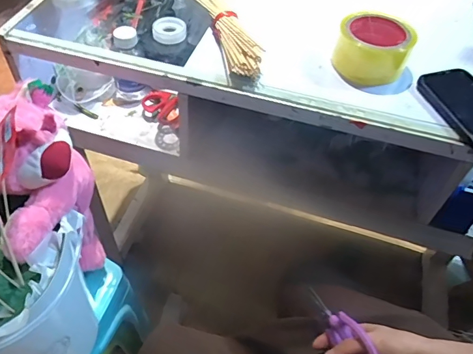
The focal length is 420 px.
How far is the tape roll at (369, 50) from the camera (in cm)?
59.8
